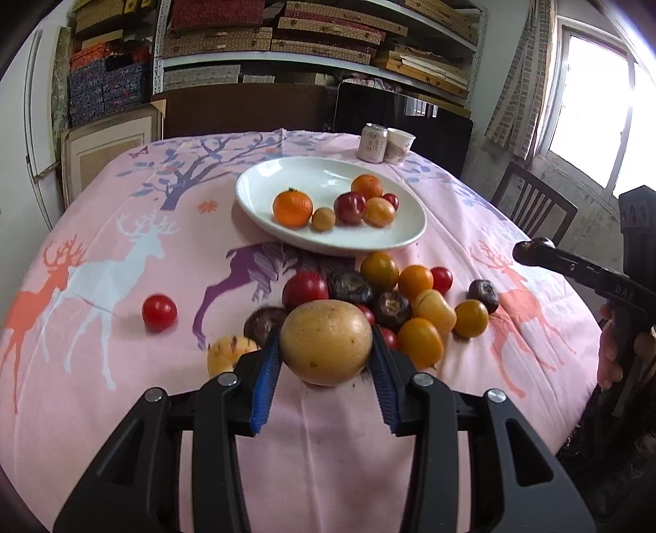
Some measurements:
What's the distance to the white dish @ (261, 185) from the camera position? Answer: The depth is 33.8 cm.
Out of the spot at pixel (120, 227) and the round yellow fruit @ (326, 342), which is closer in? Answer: The closer one is the round yellow fruit @ (326, 342).
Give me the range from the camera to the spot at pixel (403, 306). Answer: The camera is 20.8 cm from the spot at pixel (403, 306).
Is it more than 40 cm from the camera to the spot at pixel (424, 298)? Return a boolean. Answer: False
